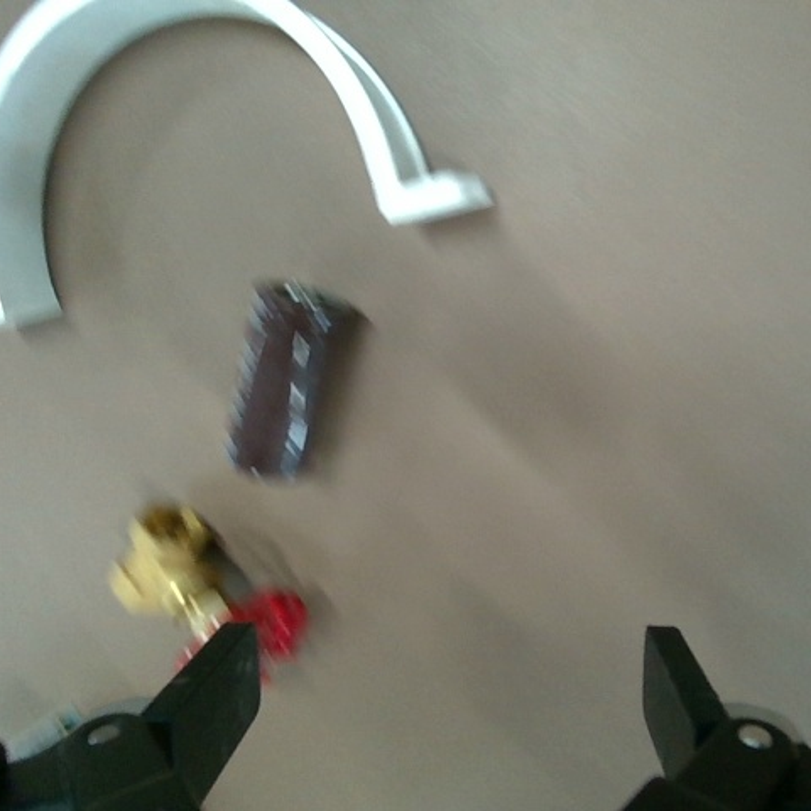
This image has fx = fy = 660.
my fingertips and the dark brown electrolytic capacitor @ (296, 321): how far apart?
11.6 cm.
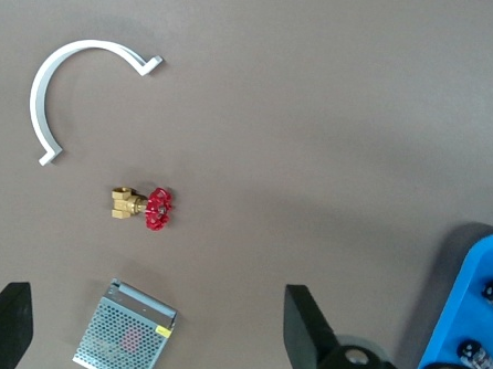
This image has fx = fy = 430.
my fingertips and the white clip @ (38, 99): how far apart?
41.7 cm.
